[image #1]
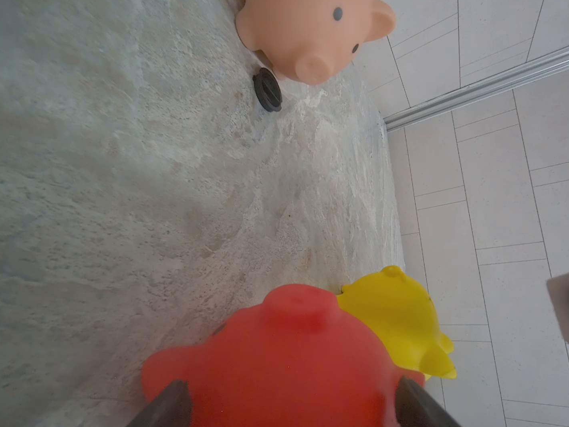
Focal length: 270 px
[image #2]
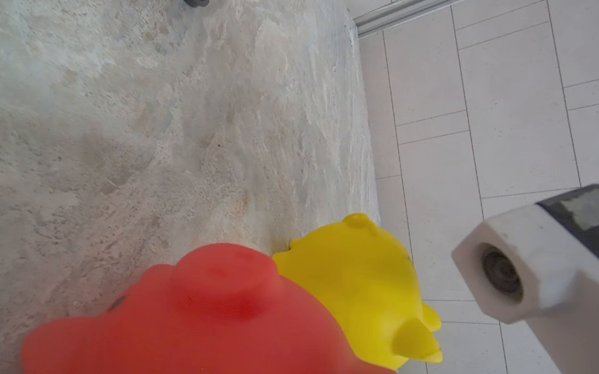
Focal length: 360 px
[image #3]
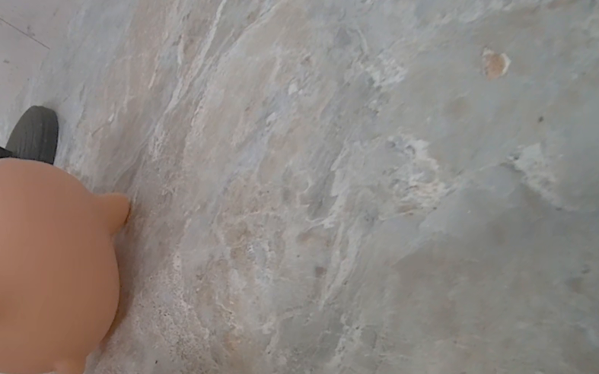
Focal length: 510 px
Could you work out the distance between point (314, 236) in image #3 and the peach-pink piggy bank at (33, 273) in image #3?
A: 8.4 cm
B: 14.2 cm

B: 14.2 cm

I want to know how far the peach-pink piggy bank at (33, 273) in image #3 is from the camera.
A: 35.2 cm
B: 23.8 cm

B: 23.8 cm

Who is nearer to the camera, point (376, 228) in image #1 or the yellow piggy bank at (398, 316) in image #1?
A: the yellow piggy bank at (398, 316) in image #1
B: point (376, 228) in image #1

A: the yellow piggy bank at (398, 316) in image #1

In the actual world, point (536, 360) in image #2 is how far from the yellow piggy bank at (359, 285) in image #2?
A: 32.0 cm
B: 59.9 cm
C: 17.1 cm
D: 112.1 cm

B: 59.9 cm

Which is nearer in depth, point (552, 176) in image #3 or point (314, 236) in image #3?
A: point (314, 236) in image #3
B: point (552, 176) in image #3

B: point (552, 176) in image #3

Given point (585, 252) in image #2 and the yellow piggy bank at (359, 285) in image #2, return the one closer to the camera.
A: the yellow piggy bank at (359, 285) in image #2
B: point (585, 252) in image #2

B: point (585, 252) in image #2

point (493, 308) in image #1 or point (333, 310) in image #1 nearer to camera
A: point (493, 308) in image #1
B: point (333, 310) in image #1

B: point (333, 310) in image #1

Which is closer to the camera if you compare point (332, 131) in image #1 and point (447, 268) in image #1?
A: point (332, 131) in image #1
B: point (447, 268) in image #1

A: point (332, 131) in image #1

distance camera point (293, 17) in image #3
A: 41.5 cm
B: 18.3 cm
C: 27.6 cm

C: 27.6 cm

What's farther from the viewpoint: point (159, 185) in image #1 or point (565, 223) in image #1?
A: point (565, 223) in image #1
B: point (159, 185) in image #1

A: point (565, 223) in image #1

